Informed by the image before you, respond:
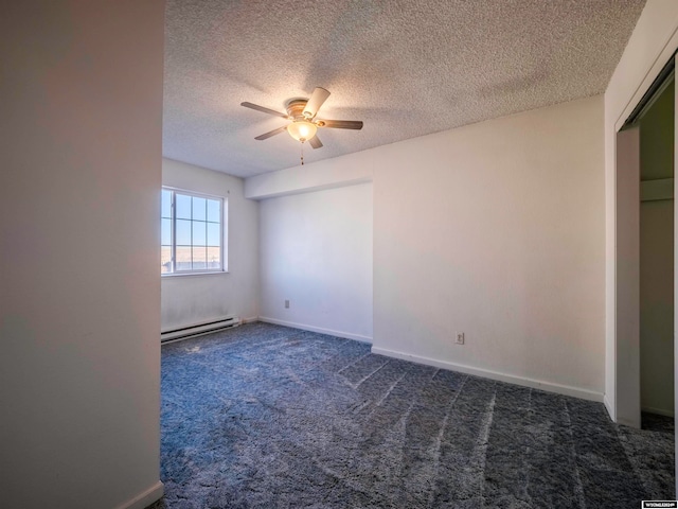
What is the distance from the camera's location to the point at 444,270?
3.08m

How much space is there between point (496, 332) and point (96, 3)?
3.55 meters

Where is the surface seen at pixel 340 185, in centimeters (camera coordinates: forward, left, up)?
(412, -2, 102)

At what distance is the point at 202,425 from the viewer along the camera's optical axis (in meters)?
2.05

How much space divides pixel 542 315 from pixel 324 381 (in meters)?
2.13

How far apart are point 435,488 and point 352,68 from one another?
2668mm

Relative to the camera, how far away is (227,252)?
4859 millimetres

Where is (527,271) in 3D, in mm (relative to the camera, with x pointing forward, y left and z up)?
(2646, -1768, -164)

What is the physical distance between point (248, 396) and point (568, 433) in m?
2.44

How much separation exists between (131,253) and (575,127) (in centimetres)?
341

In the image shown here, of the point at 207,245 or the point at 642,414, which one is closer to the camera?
the point at 642,414

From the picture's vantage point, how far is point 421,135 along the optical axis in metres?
3.21

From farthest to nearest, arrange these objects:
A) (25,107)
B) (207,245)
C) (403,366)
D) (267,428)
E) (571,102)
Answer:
(207,245), (403,366), (571,102), (267,428), (25,107)

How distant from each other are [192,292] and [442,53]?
170 inches

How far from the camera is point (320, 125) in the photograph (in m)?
2.41

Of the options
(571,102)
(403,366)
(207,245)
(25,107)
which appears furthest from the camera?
(207,245)

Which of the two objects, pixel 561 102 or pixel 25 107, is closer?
pixel 25 107

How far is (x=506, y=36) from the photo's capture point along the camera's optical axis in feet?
5.69

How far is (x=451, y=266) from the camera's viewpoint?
120 inches

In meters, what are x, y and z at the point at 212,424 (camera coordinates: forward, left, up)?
(2.07, 0.93, -1.25)

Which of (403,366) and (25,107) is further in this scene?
(403,366)

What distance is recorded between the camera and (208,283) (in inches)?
180

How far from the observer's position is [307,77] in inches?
84.0
